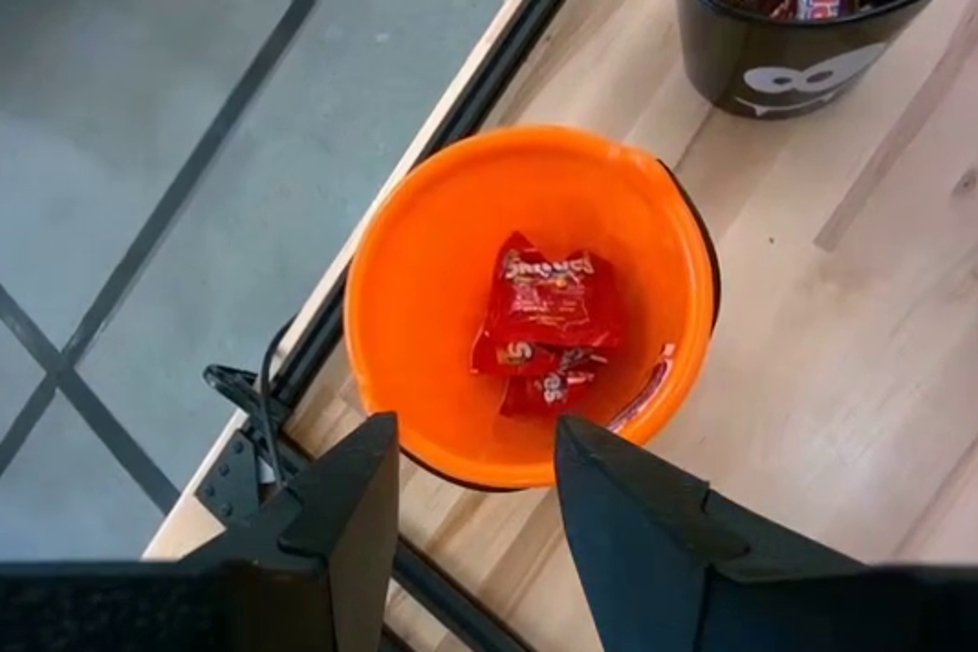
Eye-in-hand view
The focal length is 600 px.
the black frame rail near (469, 621) vertical displacement from fingertip boresight, wrist camera: down by 9.2 inches
